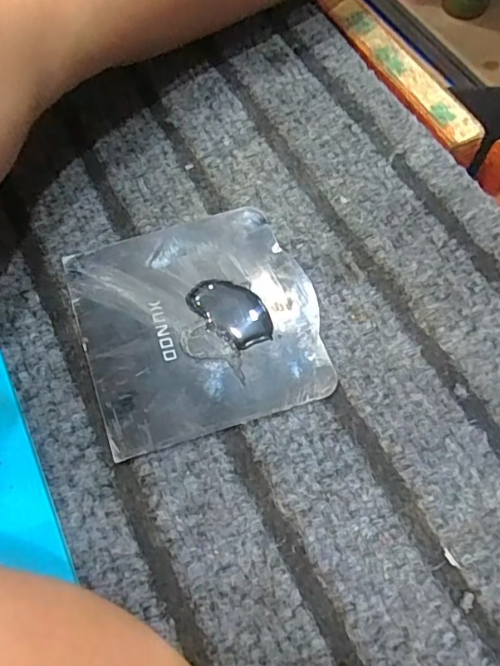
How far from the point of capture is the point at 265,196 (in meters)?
0.202

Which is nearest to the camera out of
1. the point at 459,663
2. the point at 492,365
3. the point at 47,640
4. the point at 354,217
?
the point at 47,640

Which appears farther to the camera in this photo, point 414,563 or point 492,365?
point 492,365

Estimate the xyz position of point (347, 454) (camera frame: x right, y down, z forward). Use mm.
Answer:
(29, 36, 163)

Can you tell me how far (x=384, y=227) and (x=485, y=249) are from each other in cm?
3.5

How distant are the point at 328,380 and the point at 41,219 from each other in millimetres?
121

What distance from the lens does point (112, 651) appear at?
0.291ft

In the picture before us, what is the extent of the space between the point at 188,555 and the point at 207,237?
10.6 centimetres

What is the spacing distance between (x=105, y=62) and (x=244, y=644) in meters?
0.192

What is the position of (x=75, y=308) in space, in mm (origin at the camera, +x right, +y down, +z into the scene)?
(-61, -9, 178)

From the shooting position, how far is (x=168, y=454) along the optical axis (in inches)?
6.32

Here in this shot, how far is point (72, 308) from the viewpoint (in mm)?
179

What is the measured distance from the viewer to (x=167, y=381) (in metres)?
0.169

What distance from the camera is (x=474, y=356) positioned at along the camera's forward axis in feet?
0.585

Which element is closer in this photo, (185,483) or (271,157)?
(185,483)

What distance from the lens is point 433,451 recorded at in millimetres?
165

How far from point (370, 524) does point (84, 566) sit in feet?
0.270

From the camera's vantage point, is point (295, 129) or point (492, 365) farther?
point (295, 129)

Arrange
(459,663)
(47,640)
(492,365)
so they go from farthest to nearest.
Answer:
(492,365), (459,663), (47,640)

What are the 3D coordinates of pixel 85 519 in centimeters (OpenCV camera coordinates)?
(-4.8, 5.5, 15.2)

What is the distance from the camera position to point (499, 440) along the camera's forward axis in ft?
0.550

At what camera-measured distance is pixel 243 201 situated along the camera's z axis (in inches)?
7.91
